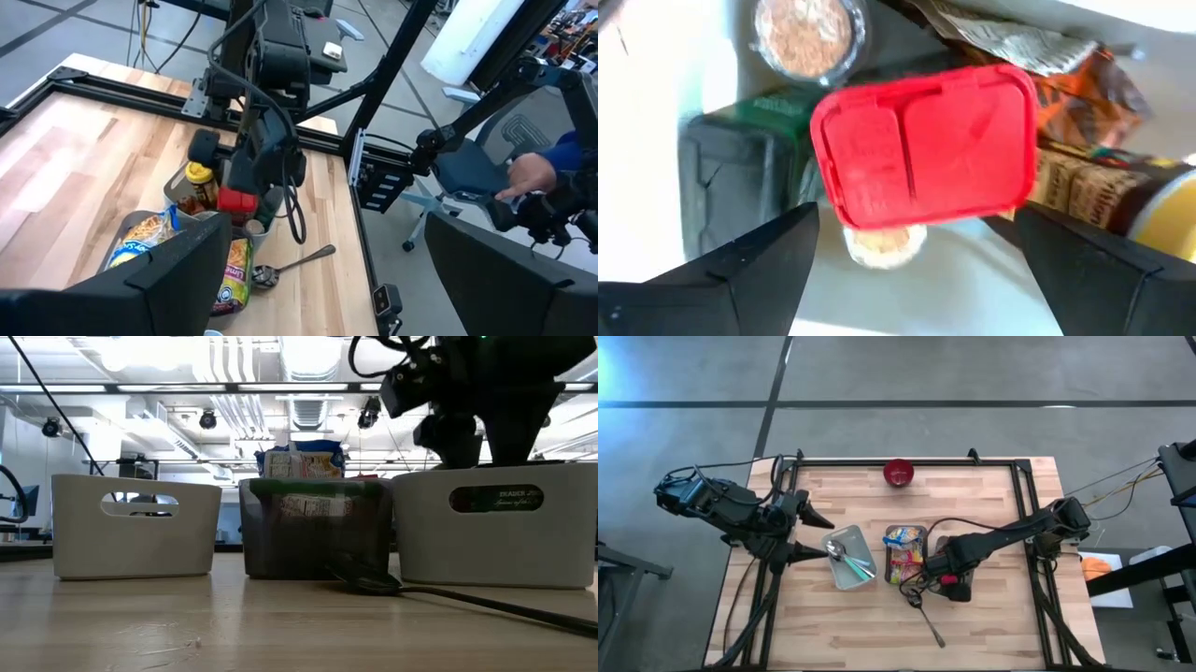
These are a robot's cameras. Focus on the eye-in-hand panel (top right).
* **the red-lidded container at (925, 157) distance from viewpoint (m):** 0.09
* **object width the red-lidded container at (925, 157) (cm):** 5
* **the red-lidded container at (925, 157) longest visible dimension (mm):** 64
